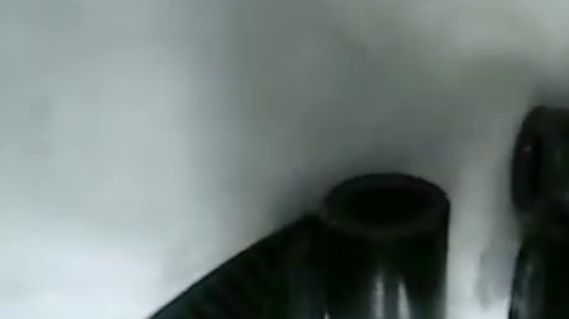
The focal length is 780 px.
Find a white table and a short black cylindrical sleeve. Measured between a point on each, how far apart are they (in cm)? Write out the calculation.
White table: at (14, 72), depth ≈ 9.7 cm
Short black cylindrical sleeve: at (388, 304), depth ≈ 10.3 cm
Gap in the image plane ≈ 5.5 cm
Depth gap = 10.3 − 9.7 = 0.6 cm
Total distance = √(gap in the image plane² + depth gap²) = √(5.5² + 0.6²) = 5.5 cm
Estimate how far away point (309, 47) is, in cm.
10.1
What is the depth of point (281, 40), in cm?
10.0
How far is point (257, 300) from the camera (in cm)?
10.0
